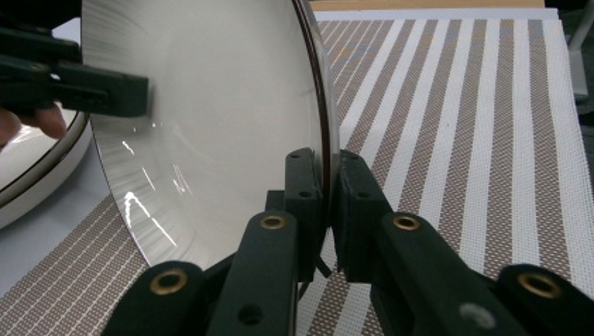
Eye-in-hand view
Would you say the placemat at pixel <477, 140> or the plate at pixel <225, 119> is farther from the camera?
The placemat
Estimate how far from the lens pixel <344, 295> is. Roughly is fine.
Roughly 15cm
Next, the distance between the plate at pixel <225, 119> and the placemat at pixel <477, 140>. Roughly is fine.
Roughly 16cm
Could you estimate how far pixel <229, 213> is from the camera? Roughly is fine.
Roughly 16cm
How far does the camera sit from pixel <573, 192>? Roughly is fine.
Roughly 16cm
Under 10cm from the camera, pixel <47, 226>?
No
